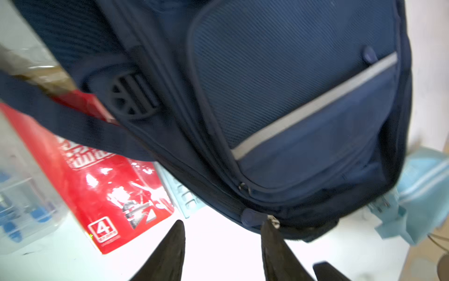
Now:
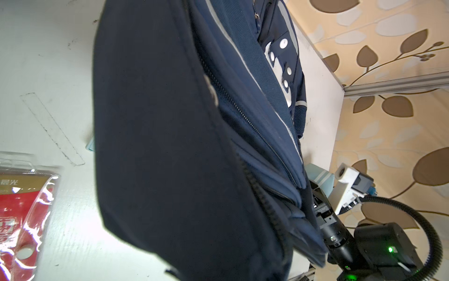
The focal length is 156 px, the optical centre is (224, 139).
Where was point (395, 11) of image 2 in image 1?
out of view
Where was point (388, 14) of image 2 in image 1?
out of view
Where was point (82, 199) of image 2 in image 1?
hidden
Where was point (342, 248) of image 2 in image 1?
out of view
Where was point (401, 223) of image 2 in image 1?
out of view
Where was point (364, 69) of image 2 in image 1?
out of view
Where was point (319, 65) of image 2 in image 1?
out of view
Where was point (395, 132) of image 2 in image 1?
out of view
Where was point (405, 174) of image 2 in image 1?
out of view
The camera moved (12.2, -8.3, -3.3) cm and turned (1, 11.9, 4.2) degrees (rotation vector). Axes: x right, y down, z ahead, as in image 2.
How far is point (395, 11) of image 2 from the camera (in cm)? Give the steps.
Match in image 1: out of view, so can't triangulate
Depth ≈ 37.4 cm
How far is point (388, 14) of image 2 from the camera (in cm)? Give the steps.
Match in image 1: out of view, so can't triangulate
Depth ≈ 38.3 cm
